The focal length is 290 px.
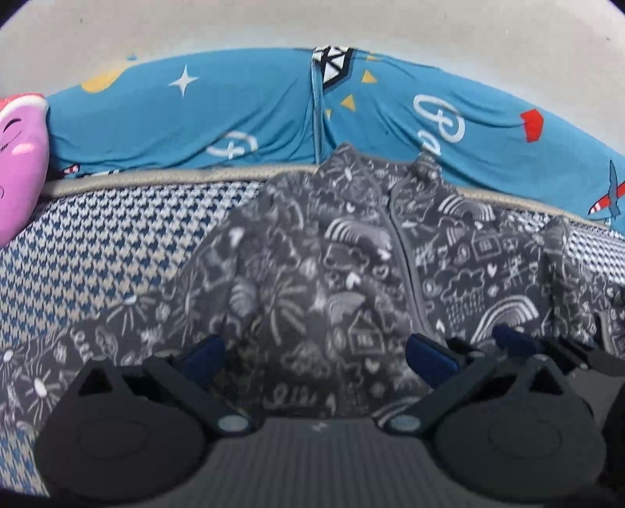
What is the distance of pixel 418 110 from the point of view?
1.083ft

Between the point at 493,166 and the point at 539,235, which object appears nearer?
the point at 539,235

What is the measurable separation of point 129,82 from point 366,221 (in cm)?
41.0

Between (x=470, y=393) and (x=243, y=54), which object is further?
(x=243, y=54)

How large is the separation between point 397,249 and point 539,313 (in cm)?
16.5

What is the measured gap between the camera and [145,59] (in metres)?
0.336

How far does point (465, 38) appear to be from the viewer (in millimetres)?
311

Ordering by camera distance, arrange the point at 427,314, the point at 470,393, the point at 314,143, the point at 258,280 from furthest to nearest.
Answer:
the point at 314,143 > the point at 427,314 > the point at 258,280 > the point at 470,393

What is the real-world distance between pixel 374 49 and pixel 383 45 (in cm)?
1.7

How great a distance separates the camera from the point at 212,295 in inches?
7.12

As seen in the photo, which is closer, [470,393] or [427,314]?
[470,393]

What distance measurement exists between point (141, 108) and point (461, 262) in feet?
1.516

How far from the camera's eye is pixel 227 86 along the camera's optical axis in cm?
31.7

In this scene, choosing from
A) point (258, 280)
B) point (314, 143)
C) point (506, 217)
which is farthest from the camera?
point (314, 143)

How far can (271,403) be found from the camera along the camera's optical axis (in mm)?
142

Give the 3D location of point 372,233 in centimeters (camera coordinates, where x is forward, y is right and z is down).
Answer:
(26.6, 5.0, -3.3)

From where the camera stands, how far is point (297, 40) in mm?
340

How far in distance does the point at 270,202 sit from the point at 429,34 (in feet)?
1.294

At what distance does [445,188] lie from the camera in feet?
1.005

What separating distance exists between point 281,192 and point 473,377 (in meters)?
0.201

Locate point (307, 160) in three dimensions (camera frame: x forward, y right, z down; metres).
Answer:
(0.370, -0.015, -0.144)

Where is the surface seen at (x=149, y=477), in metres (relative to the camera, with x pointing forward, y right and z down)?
(0.037, -0.032, 0.040)

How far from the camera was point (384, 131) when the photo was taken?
0.348 meters
